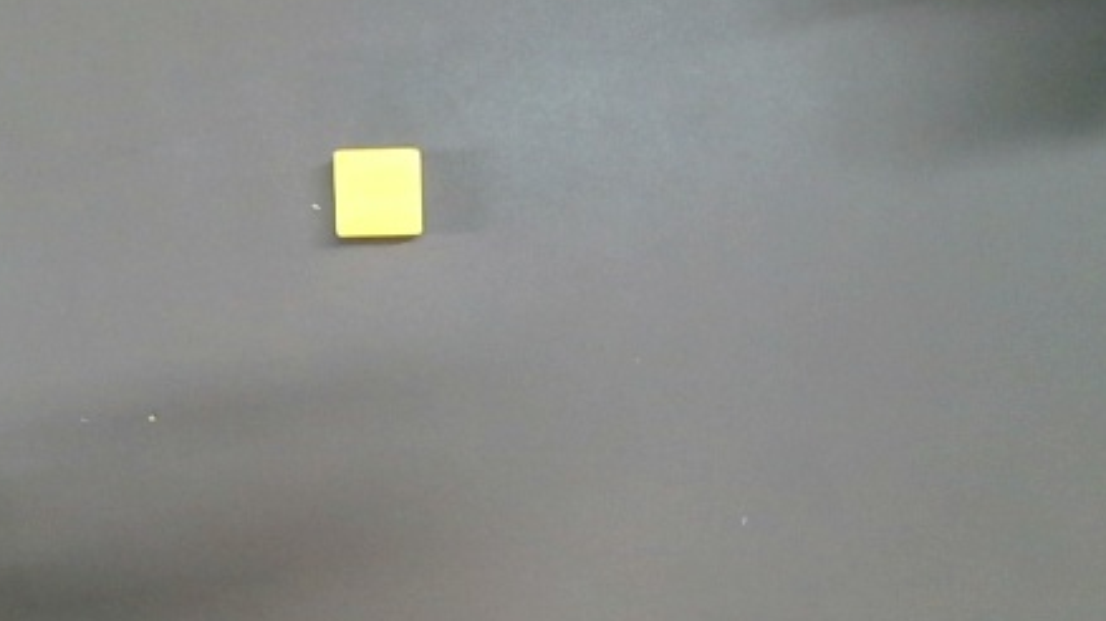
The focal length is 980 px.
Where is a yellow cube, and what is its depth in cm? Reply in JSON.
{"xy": [380, 177], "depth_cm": 56.3}
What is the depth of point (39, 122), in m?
0.597
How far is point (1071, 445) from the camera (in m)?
0.615
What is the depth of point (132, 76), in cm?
59.1
